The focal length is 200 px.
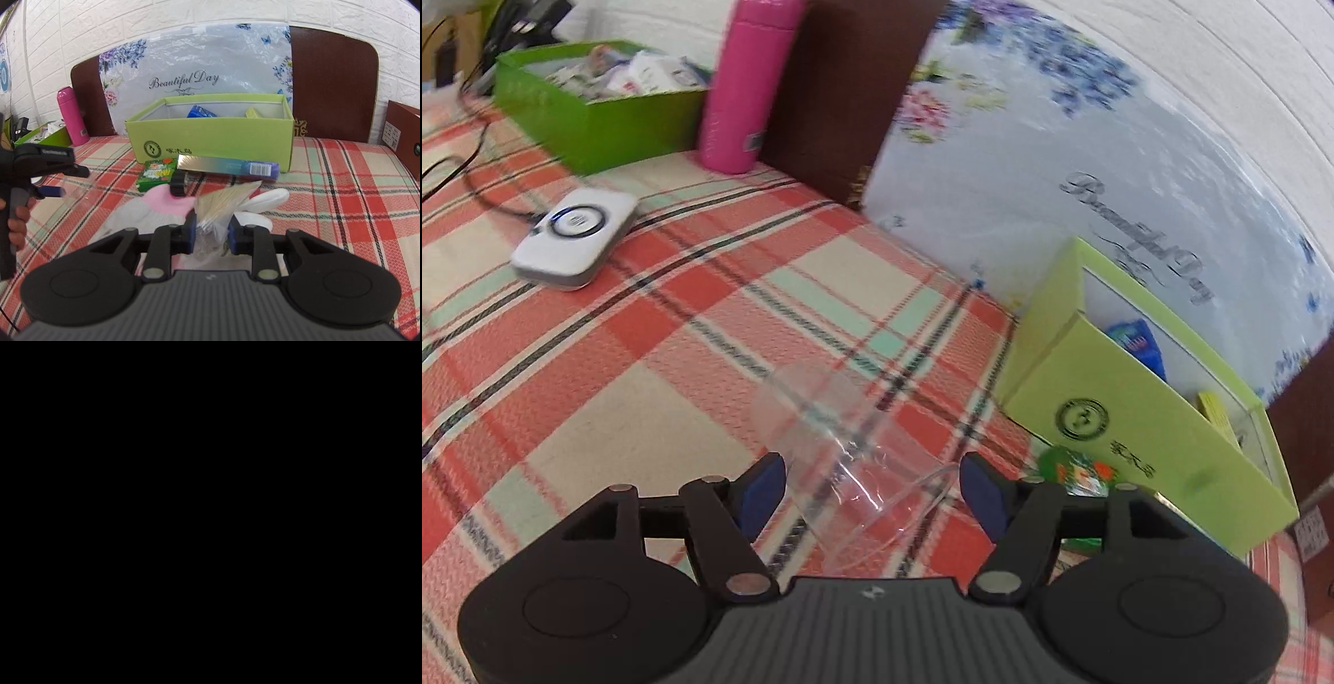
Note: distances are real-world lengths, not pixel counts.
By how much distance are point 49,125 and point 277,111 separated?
0.730 m

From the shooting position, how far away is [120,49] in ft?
1.264

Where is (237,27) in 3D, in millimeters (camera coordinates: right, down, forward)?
(53, -288, 312)

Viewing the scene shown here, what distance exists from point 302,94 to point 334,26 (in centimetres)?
18.4

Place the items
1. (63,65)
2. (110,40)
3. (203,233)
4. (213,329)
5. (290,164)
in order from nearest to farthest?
(213,329)
(203,233)
(290,164)
(110,40)
(63,65)

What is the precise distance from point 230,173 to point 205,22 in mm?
338

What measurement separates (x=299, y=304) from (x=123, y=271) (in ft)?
0.180

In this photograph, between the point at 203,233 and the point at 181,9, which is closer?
the point at 203,233

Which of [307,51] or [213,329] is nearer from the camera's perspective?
[213,329]

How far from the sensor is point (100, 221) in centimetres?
24.4

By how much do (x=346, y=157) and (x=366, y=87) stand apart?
0.583 feet

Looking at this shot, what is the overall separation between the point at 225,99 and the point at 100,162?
1.008 ft

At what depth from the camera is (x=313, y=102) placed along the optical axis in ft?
1.168

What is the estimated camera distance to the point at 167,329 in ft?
0.112

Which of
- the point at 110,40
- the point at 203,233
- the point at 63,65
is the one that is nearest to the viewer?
the point at 203,233

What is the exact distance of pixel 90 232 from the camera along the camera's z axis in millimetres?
226

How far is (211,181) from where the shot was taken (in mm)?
295

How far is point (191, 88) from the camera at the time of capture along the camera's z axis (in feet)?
1.338

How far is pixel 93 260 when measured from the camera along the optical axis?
5.6 centimetres

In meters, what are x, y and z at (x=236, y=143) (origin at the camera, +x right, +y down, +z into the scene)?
(0.037, -0.039, 0.280)

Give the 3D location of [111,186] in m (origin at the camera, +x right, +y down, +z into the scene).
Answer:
(-0.175, 0.027, 0.312)

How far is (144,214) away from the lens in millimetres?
215

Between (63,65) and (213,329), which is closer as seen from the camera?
(213,329)
